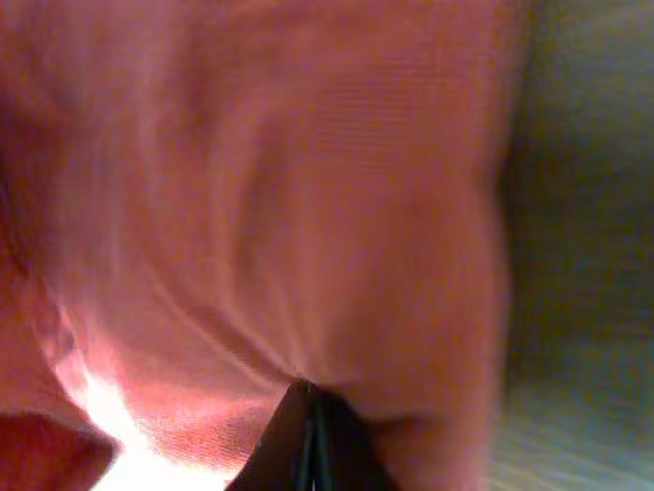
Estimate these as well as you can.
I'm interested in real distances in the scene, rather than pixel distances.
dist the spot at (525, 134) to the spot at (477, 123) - 0.3 inches
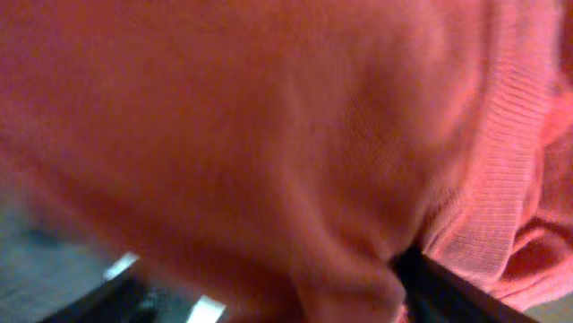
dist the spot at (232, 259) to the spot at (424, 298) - 2.2 inches
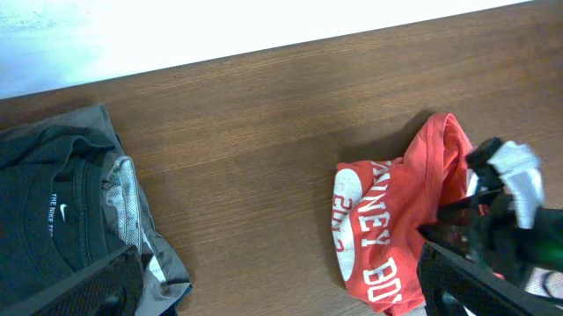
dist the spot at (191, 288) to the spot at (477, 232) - 12.8 inches
